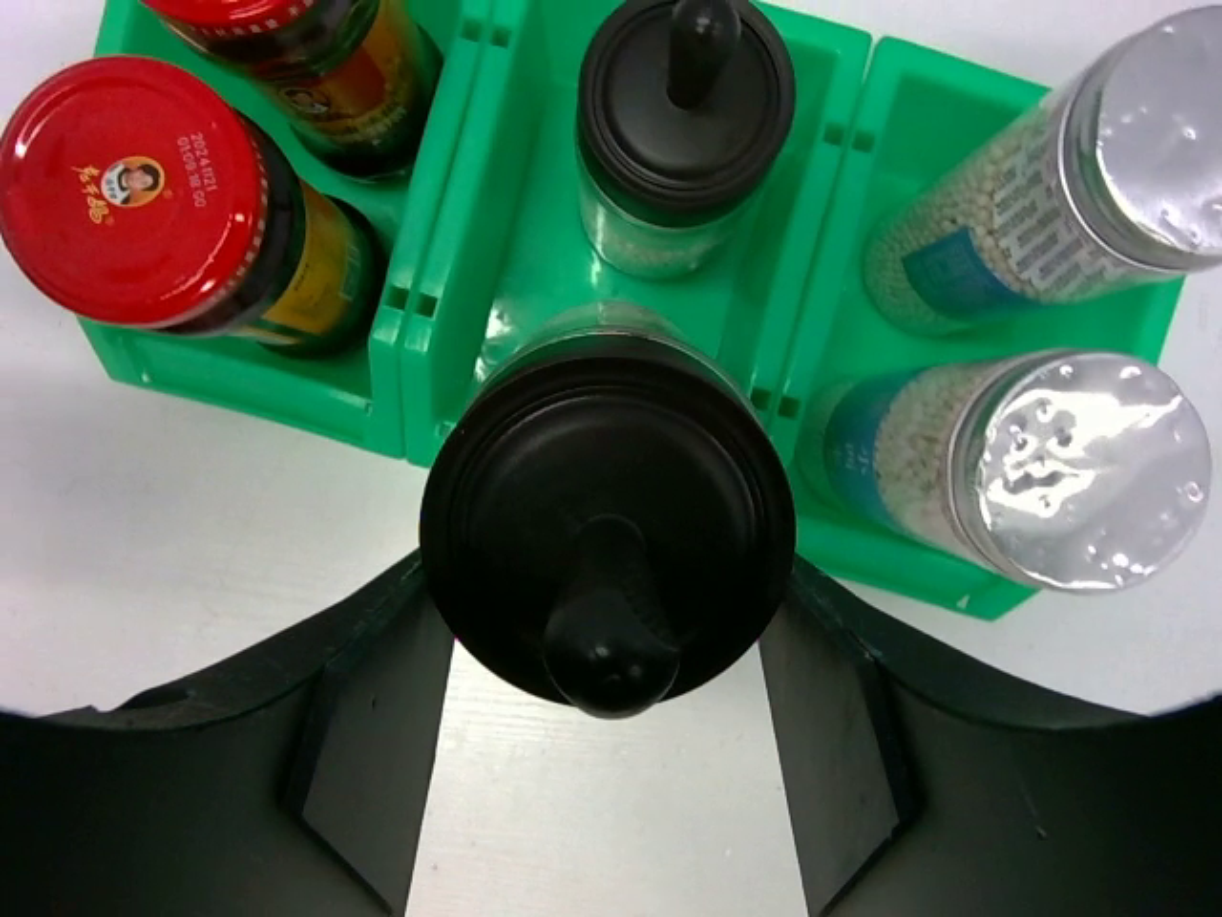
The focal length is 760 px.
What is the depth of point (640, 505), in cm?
11.4
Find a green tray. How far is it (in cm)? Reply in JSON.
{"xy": [930, 106], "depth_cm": 25.2}
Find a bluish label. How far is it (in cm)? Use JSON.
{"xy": [948, 272], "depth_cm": 24.8}
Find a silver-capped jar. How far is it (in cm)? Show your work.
Position in the image: (1054, 467)
Edge pixels: (1006, 360), (1006, 575)
Span in pixels = 575 - 360 = 215 px
Physical span: about 5.2 cm
Distance from the camera = focal length * physical span / span in pixels = 760 * 5.2 / 215 = 18.4 cm
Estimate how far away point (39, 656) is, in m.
0.323
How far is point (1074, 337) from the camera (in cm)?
27.3
